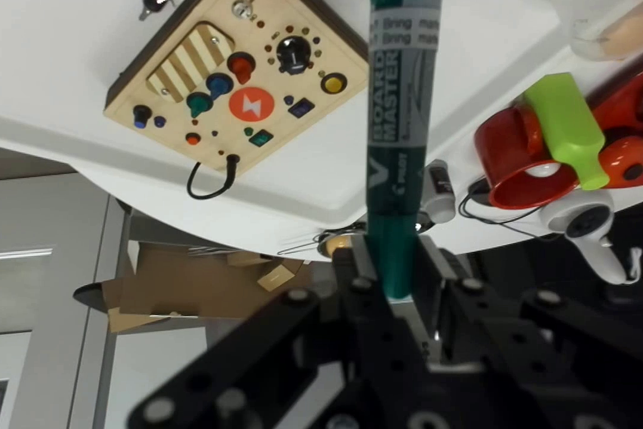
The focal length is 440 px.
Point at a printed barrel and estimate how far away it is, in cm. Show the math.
Pixel: (400, 114)
Endpoints: (367, 146), (425, 149)
Apparent size = √((425 - 367)² + (149 - 146)²) = 58 px
Real size ≈ 1.9 cm
Distance = focal length · real size / apparent size = 440 · 1.9 / 58 = 14.4 cm
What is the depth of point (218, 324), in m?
1.084
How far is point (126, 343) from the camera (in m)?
2.381
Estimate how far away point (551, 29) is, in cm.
37.5
